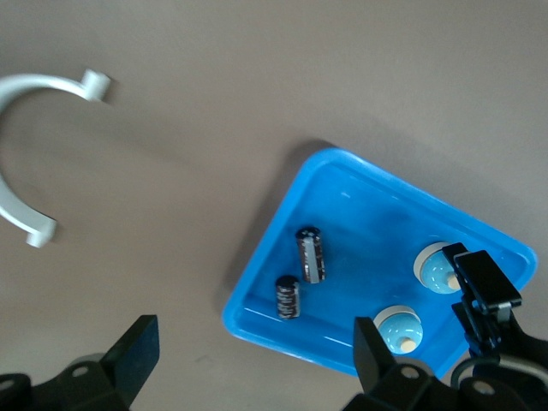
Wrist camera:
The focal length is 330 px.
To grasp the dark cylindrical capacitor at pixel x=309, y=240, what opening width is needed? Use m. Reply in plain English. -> To grasp the dark cylindrical capacitor at pixel x=309, y=240, the gripper must open about 0.024 m.
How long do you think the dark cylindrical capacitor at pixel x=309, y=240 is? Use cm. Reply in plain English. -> Measured along its longest side, the dark cylindrical capacitor at pixel x=309, y=240 is about 6.4 cm.
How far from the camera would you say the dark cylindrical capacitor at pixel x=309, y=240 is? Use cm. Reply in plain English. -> The dark cylindrical capacitor at pixel x=309, y=240 appears at a camera distance of 36.7 cm.
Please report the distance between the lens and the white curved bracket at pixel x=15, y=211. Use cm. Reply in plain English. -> In camera coordinates, the white curved bracket at pixel x=15, y=211 has a depth of 34.4 cm.
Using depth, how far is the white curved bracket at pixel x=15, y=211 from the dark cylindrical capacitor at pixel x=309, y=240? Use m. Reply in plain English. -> The direct distance between the white curved bracket at pixel x=15, y=211 and the dark cylindrical capacitor at pixel x=309, y=240 works out to 0.311 m.
